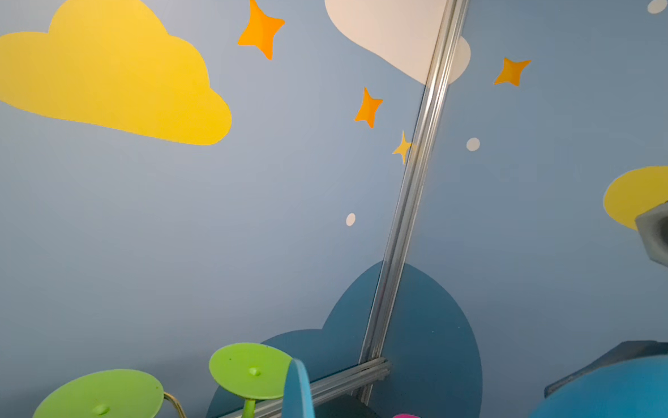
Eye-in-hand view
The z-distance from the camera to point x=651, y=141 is twenty-three inches.
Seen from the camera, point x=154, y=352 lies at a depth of twenty inches.
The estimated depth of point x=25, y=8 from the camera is thirteen inches.
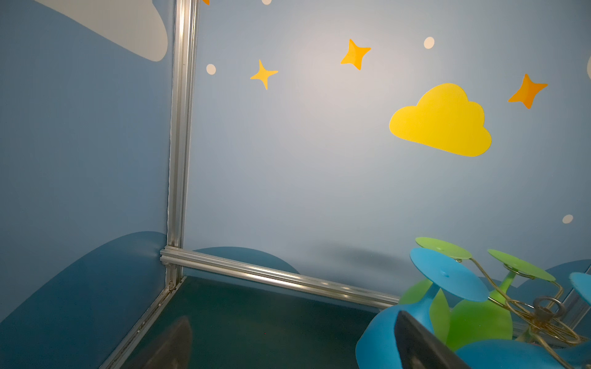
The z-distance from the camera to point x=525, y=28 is seventeen inches.
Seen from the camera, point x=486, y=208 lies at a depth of twenty-two inches.
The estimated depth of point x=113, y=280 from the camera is fifteen inches.
